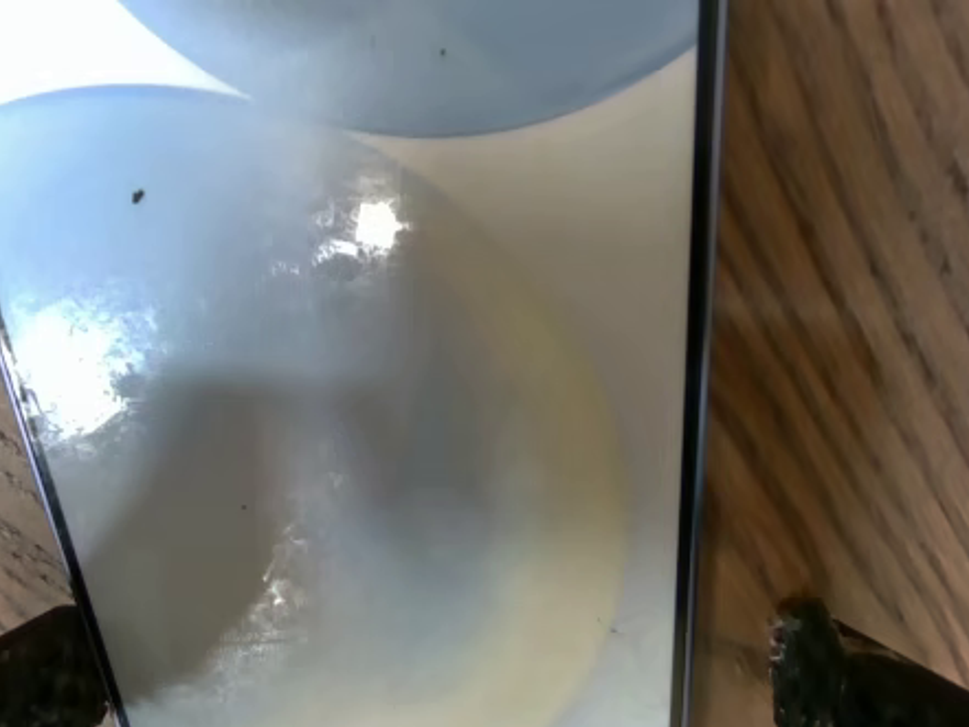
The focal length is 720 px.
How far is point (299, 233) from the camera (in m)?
0.077
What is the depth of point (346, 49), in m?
0.071
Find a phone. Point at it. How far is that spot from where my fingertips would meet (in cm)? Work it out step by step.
Where the fingertips would meet: at (443, 649), depth ≈ 9.5 cm
Phone: at (332, 211), depth ≈ 7.6 cm
Forward = object depth - fingertip depth = 7.6 - 9.5 = -1.9 cm
Right of the fingertips ≈ -1.2 cm
Down from the fingertips ≈ -5.3 cm
Straight-line distance = √(forward² + right² + down²) = √((-1.9)² + (-1.2)² + (-5.3)²) = 5.8 cm
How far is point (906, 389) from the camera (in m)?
0.082
